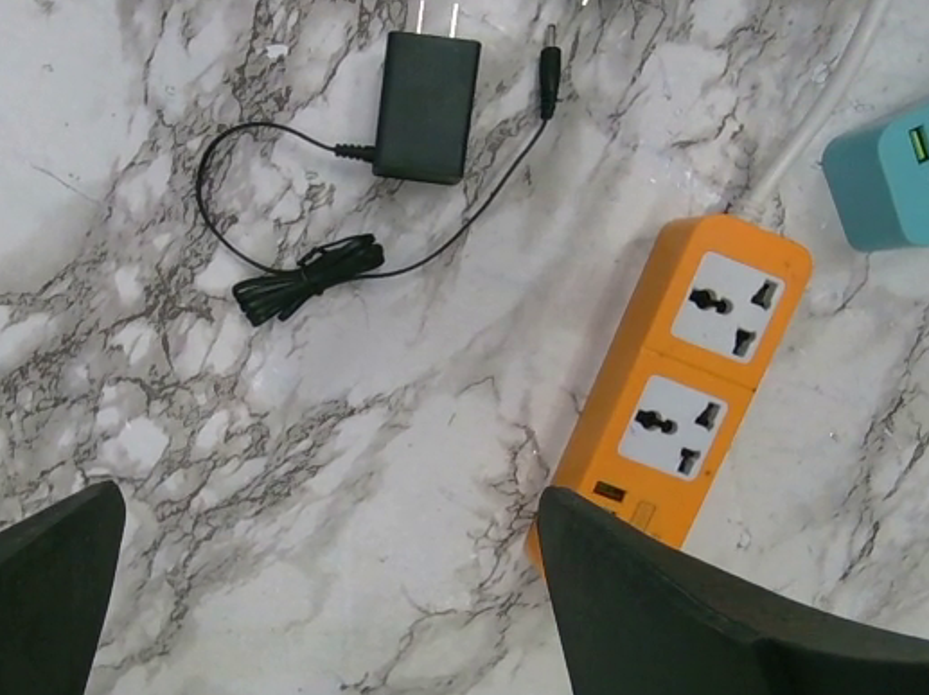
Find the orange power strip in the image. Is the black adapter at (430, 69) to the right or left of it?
left
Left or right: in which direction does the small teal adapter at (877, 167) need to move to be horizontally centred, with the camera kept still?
left
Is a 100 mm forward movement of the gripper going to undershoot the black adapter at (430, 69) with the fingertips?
Yes
